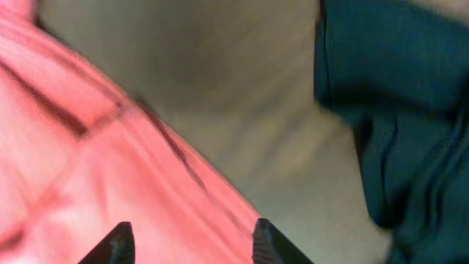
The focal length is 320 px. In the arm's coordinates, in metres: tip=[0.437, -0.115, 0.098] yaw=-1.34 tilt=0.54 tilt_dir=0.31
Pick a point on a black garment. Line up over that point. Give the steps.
Black garment: pixel (410, 75)
Where the gripper would land: (199, 203)
Offset right in the image: about 0.127 m
Offset up in the image: about 0.078 m
Image right, in the arm's axes = (cos(yaw), sin(yaw)) = (cos(-1.34), sin(-1.34)) = (0.229, -0.973)
Image up, in the arm's axes = (-sin(yaw), cos(yaw)) = (0.973, 0.229)
Move = offset right * image right + offset up * image up = 0.127 * (0.229, -0.973) + 0.078 * (0.973, 0.229) = (0.105, -0.106) m
New position = tip + move = (0.437, -0.115) + (0.105, -0.106) = (0.542, -0.221) m
Distance to move = sqrt(0.105^2 + (-0.106)^2) = 0.149 m
Already lined up (within 0.02 m)? 0.149 >= 0.02, so no
